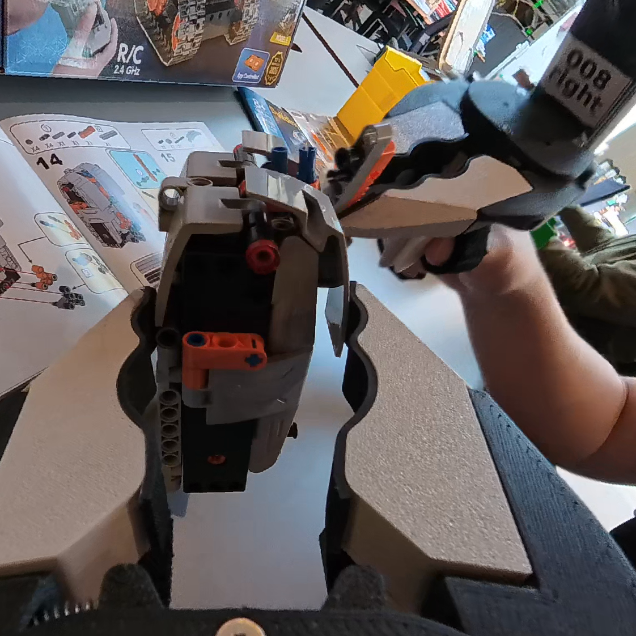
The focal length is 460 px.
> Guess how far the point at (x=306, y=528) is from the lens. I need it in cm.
The camera is 22.6 centimetres from the point at (x=306, y=528).
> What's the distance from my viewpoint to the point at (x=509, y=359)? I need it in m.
Approximately 0.399 metres.
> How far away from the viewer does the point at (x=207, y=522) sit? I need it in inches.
7.4 inches from the camera.
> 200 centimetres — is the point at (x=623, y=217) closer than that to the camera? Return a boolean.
false
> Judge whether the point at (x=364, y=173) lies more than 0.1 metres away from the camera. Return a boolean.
true
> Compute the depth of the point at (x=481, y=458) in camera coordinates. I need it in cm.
Estimated at 8.1 centimetres.
